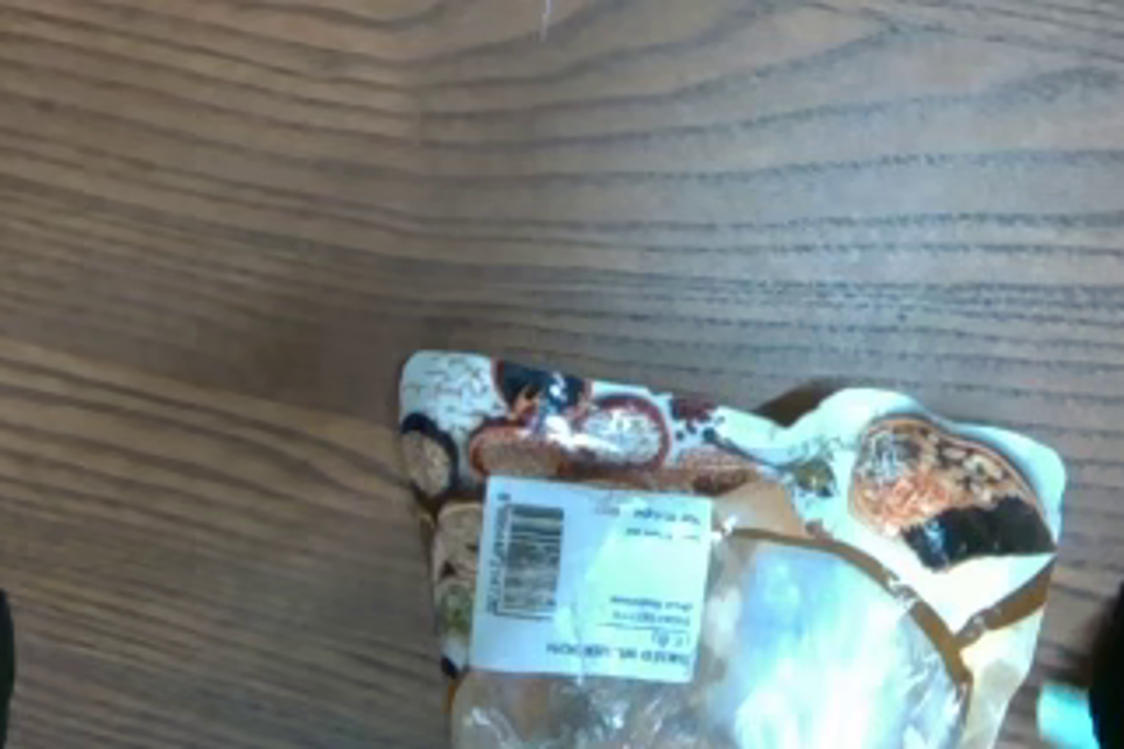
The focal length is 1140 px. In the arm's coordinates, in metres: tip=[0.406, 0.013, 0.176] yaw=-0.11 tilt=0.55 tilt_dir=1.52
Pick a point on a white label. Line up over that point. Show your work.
White label: at (590, 554)
Going straight down, the gripper lands at: (561, 445)
Offset right in the picture ≈ 0.006 m
Offset up in the picture ≈ -0.021 m
Picture right, in the arm's axes = (cos(yaw), sin(yaw)) = (cos(-0.11), sin(-0.11)) = (0.994, -0.110)
Picture up, in the arm's axes = (-sin(yaw), cos(yaw)) = (0.110, 0.994)
Move = offset right × picture right + offset up × picture up = 0.006 × (0.994, -0.110) + (-0.021) × (0.110, 0.994) = (0.004, -0.022) m
Goal = tip + move = (0.406, 0.013) + (0.004, -0.022) = (0.410, -0.009) m
Distance to move = √(0.004² + (-0.022)²) = 0.022 m
Lined up before the move (within 0.02 m)? 0.022 ≥ 0.02, so no
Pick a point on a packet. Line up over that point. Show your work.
Packet: at (737, 589)
Going straight down, the gripper lands at: (561, 445)
Offset right in the picture ≈ 0.039 m
Offset up in the picture ≈ -0.031 m
Picture right, in the arm's axes = (cos(yaw), sin(yaw)) = (cos(-0.11), sin(-0.11)) = (0.994, -0.110)
Picture up, in the arm's axes = (-sin(yaw), cos(yaw)) = (0.110, 0.994)
Move = offset right × picture right + offset up × picture up = 0.039 × (0.994, -0.110) + (-0.031) × (0.110, 0.994) = (0.035, -0.035) m
Goal = tip + move = (0.406, 0.013) + (0.035, -0.035) = (0.441, -0.022) m
Distance to move = √(0.035² + (-0.035)²) = 0.049 m
Lined up before the move (within 0.02 m)? 0.049 ≥ 0.02, so no
